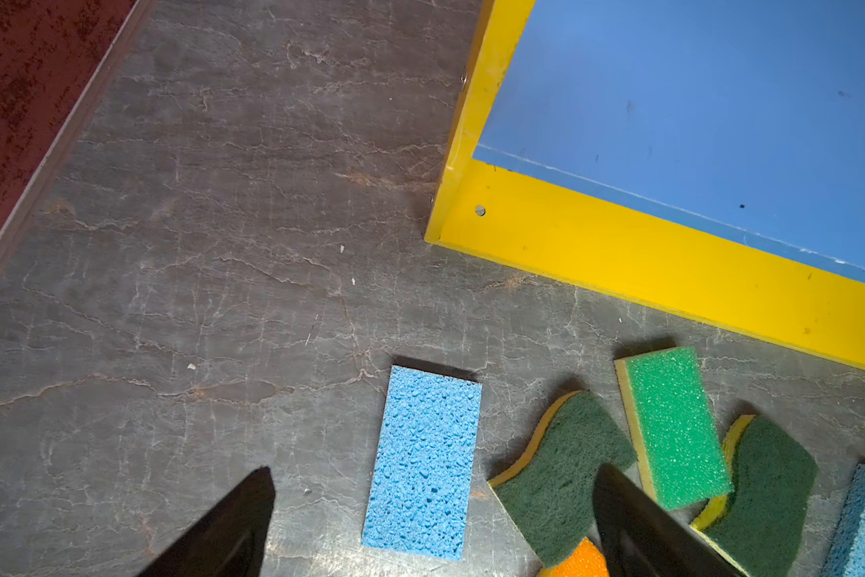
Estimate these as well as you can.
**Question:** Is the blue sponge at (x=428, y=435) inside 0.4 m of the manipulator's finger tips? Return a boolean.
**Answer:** True

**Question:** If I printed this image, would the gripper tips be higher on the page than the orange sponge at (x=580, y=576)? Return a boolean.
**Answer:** True

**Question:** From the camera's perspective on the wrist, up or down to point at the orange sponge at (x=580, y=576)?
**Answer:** Down

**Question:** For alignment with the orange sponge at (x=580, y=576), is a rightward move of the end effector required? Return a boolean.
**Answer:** True

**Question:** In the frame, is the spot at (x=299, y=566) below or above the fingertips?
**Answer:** Below

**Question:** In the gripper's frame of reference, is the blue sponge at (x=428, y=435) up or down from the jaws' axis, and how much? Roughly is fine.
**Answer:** Down 0.13 m

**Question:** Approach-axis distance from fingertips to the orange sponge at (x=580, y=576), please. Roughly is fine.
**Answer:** 0.08 m

